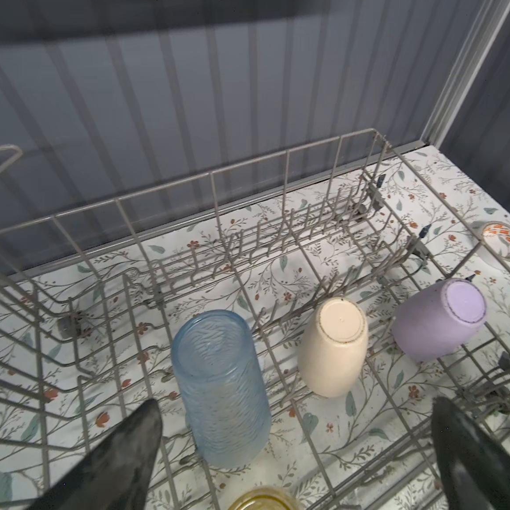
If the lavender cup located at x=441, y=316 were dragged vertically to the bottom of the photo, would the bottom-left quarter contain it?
No.
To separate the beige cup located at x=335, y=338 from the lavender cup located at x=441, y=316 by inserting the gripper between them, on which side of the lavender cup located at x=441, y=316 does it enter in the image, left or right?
Left.
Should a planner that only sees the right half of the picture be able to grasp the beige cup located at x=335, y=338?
Yes.
